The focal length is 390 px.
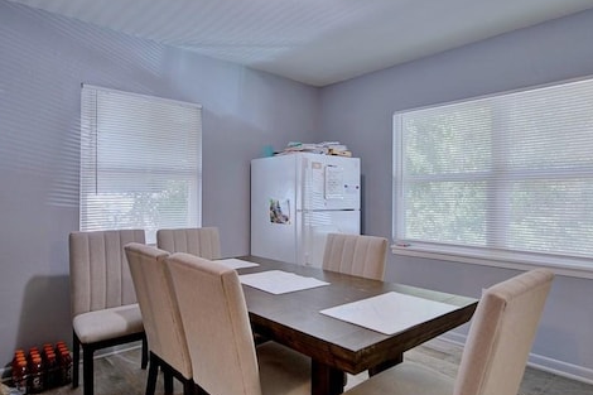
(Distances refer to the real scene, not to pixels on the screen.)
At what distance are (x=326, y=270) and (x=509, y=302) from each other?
1.46m

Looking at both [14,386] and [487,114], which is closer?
[14,386]

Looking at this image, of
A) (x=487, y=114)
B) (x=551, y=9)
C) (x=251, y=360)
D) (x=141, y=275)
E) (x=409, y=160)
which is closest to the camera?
(x=251, y=360)

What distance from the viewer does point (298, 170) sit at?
327cm

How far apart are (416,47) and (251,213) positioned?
210 cm

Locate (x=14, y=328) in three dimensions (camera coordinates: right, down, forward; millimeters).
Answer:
(-1817, 850, 2633)

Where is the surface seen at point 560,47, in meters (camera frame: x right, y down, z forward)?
(1.82, -1.04, 2.54)

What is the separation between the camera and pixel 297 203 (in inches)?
129

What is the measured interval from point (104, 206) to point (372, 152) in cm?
240

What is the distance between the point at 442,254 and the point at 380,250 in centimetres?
115

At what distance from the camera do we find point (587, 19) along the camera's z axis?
2.42 m

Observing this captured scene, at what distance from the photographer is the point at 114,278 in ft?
8.51

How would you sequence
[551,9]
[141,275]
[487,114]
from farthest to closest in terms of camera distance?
1. [487,114]
2. [551,9]
3. [141,275]

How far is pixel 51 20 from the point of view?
108 inches

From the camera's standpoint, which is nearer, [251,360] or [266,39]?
[251,360]

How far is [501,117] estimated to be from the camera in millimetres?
2856

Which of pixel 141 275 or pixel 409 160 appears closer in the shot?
pixel 141 275

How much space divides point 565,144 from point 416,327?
2.04m

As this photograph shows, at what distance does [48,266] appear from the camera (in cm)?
275

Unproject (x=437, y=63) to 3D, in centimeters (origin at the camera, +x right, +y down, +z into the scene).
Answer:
(122, -116, 326)

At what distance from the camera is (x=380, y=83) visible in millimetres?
3732

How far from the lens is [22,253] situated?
2.65m

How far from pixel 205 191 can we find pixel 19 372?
1752 mm
